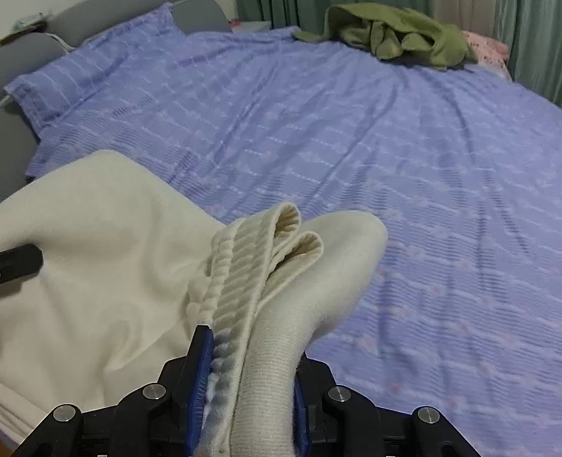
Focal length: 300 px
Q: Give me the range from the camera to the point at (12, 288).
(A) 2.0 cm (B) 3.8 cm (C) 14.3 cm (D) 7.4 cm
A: (C)
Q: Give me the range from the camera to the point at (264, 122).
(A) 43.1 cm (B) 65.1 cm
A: (B)
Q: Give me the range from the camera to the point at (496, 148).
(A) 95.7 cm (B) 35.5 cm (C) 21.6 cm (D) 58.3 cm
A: (D)
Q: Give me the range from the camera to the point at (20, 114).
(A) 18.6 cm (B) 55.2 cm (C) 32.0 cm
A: (B)
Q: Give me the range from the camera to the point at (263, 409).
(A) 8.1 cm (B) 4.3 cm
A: (A)
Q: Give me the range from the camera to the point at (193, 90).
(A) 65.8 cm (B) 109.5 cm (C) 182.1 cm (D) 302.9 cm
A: (A)
